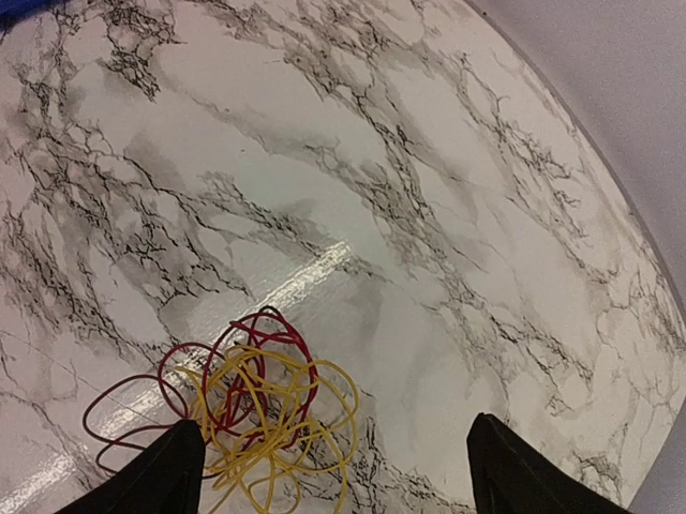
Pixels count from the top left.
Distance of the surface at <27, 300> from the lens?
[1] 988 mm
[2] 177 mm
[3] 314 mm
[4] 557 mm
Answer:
2
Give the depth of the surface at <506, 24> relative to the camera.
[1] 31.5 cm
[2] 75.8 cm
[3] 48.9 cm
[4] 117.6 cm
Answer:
1
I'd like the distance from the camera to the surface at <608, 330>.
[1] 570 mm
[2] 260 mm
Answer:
2
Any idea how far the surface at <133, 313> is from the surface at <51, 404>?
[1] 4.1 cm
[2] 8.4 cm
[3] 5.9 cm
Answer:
2
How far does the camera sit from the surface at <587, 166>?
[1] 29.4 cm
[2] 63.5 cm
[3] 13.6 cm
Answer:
1
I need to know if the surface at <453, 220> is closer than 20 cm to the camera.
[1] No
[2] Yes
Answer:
1
